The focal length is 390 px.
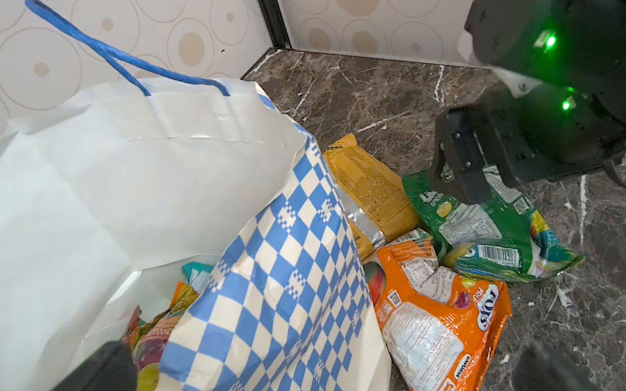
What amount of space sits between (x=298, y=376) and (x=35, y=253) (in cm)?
25.4

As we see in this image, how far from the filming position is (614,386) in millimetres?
332

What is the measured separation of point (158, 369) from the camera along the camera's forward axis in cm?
15.5

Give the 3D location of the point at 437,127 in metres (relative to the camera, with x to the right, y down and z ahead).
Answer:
(0.096, -0.049, 0.293)

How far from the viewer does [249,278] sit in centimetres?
19.1

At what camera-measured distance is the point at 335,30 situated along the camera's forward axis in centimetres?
79.1

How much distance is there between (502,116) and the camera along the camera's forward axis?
26.5cm

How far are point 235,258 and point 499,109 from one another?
0.665 feet

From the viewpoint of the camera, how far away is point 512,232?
393 mm

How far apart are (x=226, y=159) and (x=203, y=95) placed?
6.0cm

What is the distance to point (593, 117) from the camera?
0.217 m

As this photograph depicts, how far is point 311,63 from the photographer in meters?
0.746

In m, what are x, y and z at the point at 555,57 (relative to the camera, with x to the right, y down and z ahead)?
(0.111, -0.060, 0.169)

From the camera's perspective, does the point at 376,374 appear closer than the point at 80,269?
Yes

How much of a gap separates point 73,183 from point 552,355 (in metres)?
0.376

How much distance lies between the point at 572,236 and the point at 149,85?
431 millimetres

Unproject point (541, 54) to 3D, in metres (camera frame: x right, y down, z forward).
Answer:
(0.105, -0.061, 0.168)

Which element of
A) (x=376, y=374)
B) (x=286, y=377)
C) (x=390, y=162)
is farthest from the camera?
(x=390, y=162)

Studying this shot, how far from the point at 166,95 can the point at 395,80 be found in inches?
17.62

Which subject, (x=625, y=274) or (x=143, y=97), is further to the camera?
(x=625, y=274)

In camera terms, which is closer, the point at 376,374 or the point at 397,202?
the point at 376,374

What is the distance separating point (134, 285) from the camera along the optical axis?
0.450m

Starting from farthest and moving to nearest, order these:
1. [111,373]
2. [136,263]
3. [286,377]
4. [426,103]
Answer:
[426,103]
[136,263]
[286,377]
[111,373]
